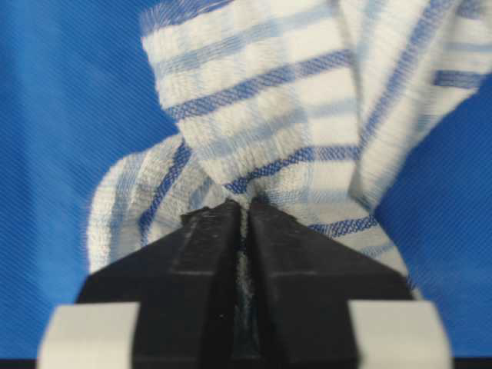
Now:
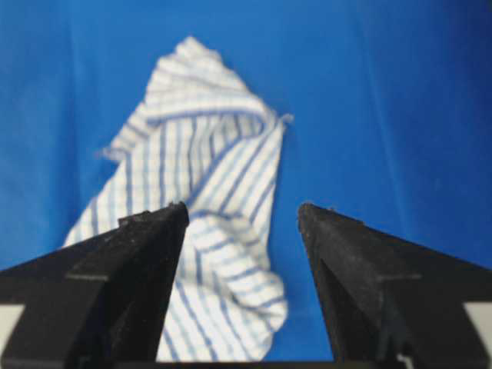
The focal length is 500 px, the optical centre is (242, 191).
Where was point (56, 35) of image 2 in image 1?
out of view
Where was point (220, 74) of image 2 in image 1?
out of view
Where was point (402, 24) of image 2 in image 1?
out of view
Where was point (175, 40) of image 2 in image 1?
out of view
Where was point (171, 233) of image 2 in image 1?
on the gripper
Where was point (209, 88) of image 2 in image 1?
out of view
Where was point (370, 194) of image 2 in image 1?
out of view
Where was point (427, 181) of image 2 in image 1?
out of view
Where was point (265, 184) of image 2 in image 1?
out of view
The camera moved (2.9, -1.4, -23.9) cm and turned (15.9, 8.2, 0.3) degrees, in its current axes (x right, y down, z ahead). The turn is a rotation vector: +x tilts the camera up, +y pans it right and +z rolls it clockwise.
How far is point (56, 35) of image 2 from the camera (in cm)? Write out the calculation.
Same point in image 1: out of view, so can't triangulate
Depth by eye ≈ 45.9 cm
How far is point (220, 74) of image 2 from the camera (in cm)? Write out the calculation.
Same point in image 1: out of view, so can't triangulate
Depth by eye ≈ 45.6 cm
